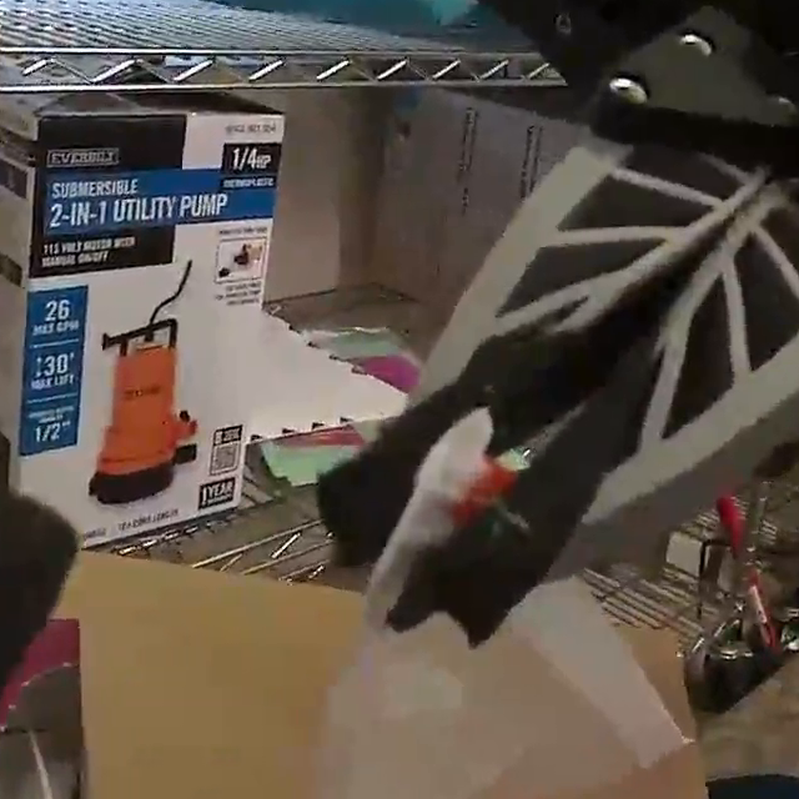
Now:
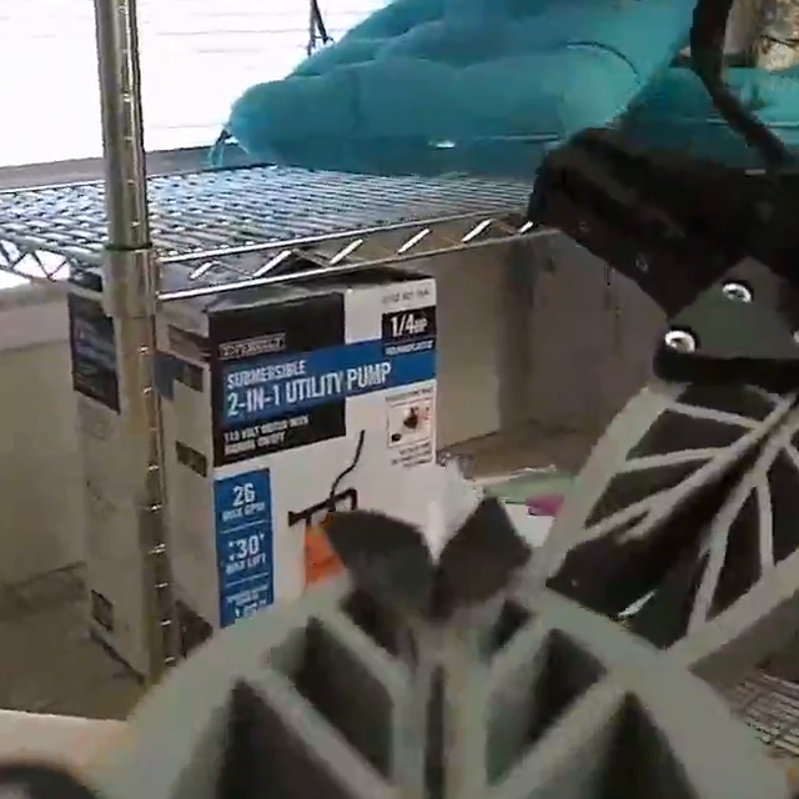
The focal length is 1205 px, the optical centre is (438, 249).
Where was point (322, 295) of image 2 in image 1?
[163, 113]
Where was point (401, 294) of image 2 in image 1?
[246, 125]
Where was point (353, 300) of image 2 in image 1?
[196, 124]
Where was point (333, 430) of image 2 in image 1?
[160, 256]
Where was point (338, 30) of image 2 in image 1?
out of view
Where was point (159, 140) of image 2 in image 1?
out of view
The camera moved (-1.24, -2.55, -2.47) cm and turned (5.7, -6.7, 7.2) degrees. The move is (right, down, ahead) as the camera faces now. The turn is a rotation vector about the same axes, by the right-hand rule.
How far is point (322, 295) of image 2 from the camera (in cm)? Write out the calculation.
In image 1: (163, 113)
Lens distortion: small
With the camera's turn undone = (163, 113) rotated by (-5.7, 6.7, -7.2) degrees = (302, 261)
Disparity in y = 261 - 295 = -34 px
Pixels from centre = 261 - 249 = 12 px
Depth = (focal length * move down - pixels from centre * move ahead) / disparity = (1205 * (-2.55) - 12 * (-2.47)) / (-34) = (-3072.75 - (-29.64)) / (-34) = -3043.11 / (-34) = 89.5 cm
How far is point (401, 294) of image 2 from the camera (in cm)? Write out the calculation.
In image 1: (246, 125)
Lens distortion: small
With the camera's turn undone = (246, 125) rotated by (-5.7, 6.7, -7.2) degrees = (382, 262)
Disparity in y = 262 - 294 = -32 px
Pixels from centre = 262 - 249 = 13 px
Depth = (focal length * move down - pixels from centre * move ahead) / disparity = (1205 * (-2.55) - 13 * (-2.47)) / (-32) = (-3072.75 - (-32.11)) / (-32) = -3040.64 / (-32) = 95.0 cm
